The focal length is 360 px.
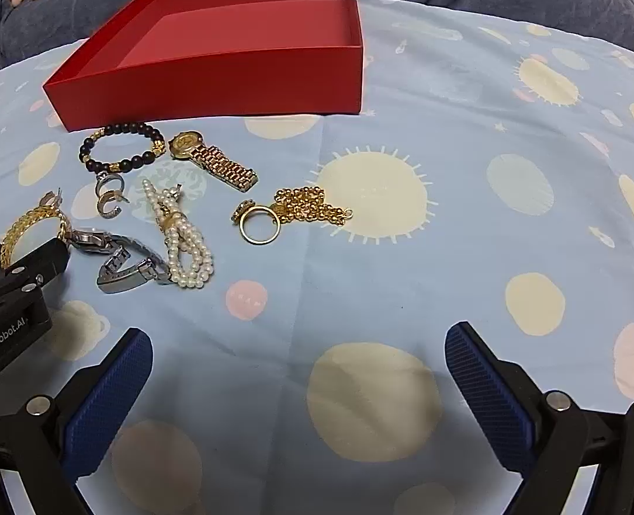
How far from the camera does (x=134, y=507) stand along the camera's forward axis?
0.108 meters

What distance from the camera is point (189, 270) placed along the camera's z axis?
0.165 metres

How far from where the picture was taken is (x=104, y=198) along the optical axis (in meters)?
0.192

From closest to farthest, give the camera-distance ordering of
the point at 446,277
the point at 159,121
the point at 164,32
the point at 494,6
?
the point at 446,277 < the point at 159,121 < the point at 164,32 < the point at 494,6

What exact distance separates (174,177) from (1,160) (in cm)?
20.6

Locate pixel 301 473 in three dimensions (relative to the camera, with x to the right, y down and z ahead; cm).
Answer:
(-0.5, 8.3, 12.0)

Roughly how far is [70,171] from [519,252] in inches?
11.46

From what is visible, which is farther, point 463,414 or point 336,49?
point 336,49

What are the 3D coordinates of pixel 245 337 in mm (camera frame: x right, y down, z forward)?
(-30, 35, 150)

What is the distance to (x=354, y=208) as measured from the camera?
18.5cm

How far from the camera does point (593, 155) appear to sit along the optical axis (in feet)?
0.654

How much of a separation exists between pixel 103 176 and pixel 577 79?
428 millimetres

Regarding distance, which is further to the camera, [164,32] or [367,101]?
[164,32]

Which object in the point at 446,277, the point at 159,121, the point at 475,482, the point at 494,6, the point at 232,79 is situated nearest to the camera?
the point at 475,482

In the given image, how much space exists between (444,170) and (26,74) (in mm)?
521

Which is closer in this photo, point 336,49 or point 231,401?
point 231,401

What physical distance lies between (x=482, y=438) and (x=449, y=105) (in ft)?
0.691

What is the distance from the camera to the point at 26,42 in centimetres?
67.2

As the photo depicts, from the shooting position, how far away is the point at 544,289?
6.11 inches

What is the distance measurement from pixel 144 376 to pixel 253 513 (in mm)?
68

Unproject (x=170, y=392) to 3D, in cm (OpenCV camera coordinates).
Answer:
(-6.1, 5.9, 13.7)

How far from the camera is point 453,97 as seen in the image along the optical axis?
0.232 m

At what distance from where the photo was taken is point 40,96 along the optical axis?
0.910ft
